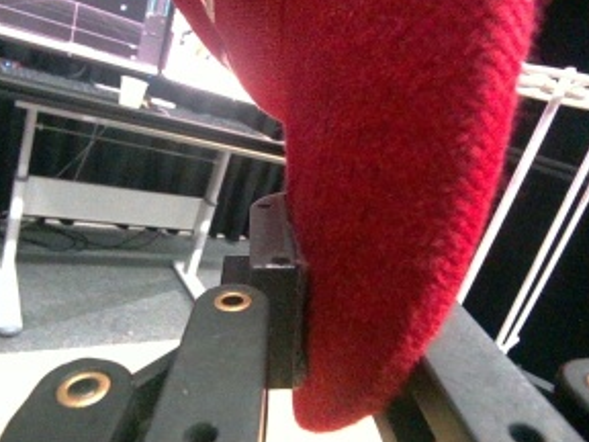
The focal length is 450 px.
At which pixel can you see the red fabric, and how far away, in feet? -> (397, 177), 0.2 feet
